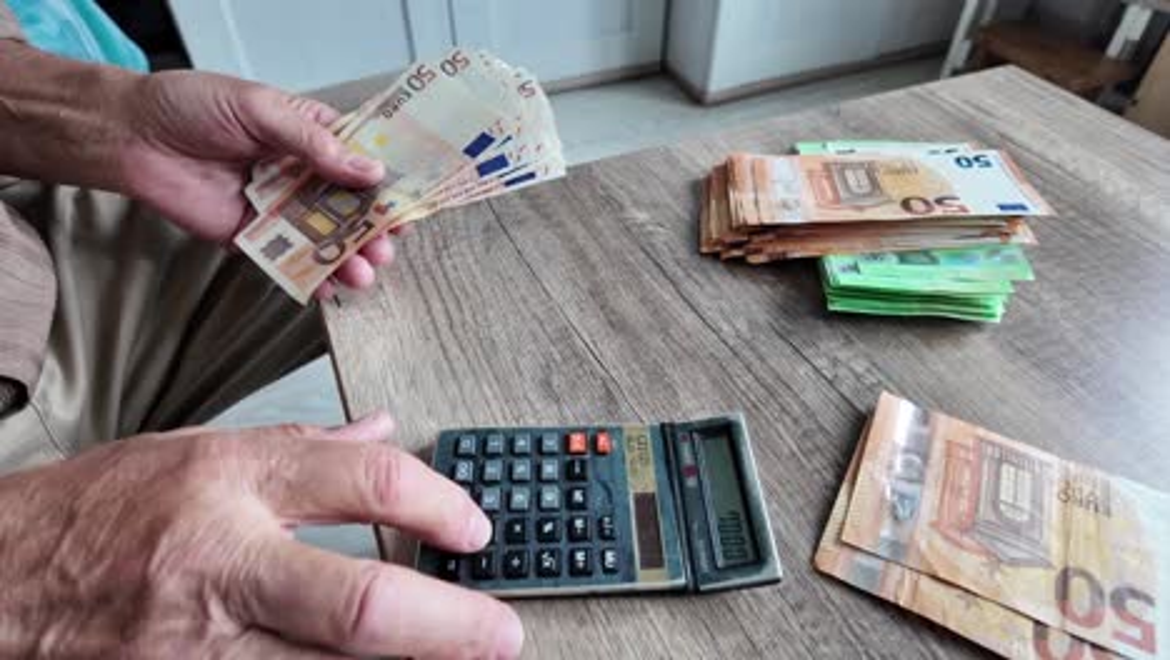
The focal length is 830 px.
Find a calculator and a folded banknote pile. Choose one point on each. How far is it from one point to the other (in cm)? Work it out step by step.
Calculator: pixel (611, 508), depth ~ 27.4 cm
Folded banknote pile: pixel (881, 223), depth ~ 36.4 cm
Offset across the image ~ 16.0 cm
Depth offset = 36.4 - 27.4 = 9.0 cm
Straight-line distance = sqrt(offset across the image**2 + depth offset**2) = sqrt(16.0**2 + 9.0**2) = 18.4 cm
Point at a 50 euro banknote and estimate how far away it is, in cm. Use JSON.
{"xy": [876, 188], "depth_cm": 38.0}
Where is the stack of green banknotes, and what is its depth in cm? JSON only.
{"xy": [921, 268], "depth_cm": 34.9}
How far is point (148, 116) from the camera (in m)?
0.42
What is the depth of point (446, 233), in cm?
38.7
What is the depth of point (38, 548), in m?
0.24
